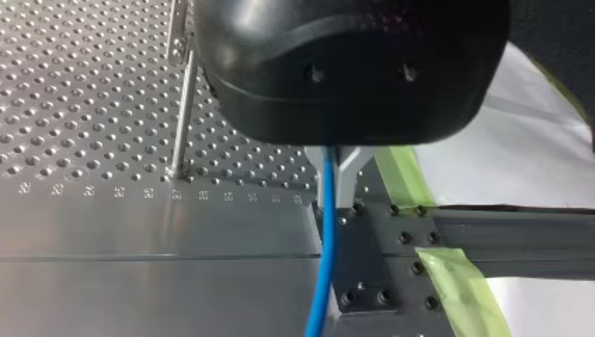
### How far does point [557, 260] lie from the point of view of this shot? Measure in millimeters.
429 mm.

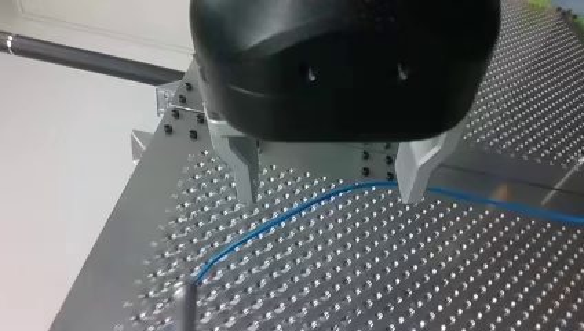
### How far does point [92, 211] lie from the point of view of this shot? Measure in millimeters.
1216 mm.

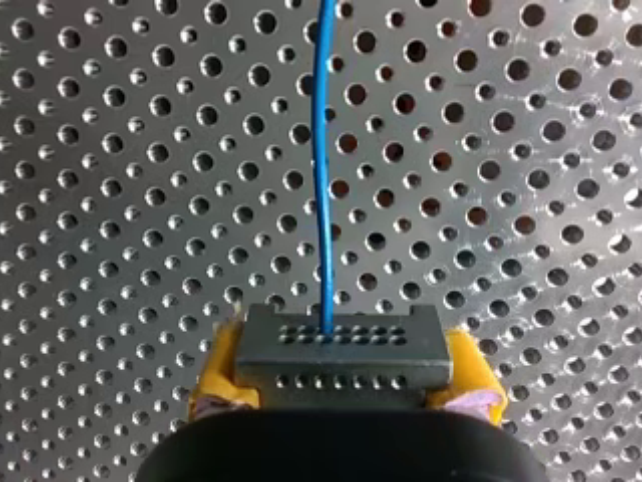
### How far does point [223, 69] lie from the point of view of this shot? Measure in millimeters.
250 mm.

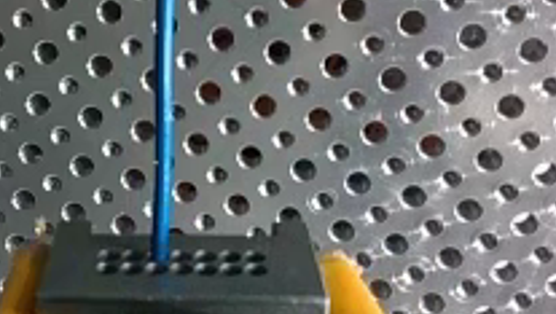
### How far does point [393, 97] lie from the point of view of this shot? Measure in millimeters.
287 mm.

